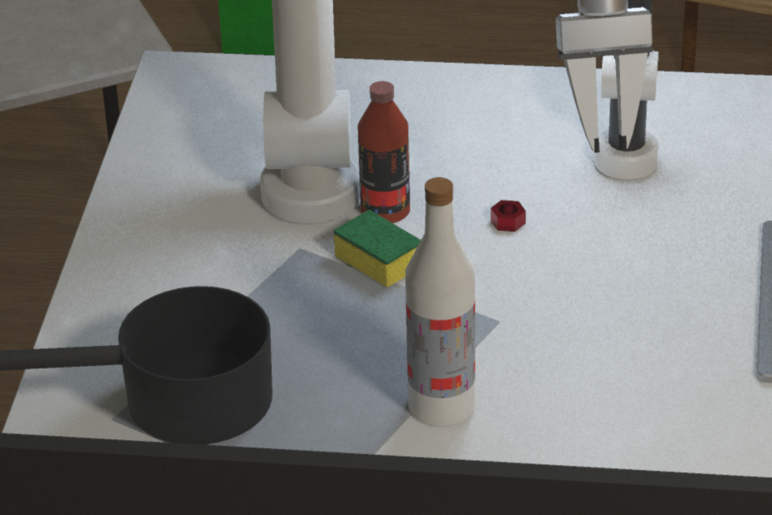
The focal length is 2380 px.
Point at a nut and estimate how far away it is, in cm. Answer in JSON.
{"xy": [507, 216], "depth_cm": 294.6}
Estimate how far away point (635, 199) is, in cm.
300.2
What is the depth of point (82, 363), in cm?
261.8
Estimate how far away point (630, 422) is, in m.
2.657
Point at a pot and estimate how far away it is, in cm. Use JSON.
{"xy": [182, 350], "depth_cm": 276.3}
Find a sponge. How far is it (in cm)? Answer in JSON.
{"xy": [375, 247], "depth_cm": 286.3}
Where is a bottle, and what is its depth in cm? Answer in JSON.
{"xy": [383, 156], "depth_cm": 291.3}
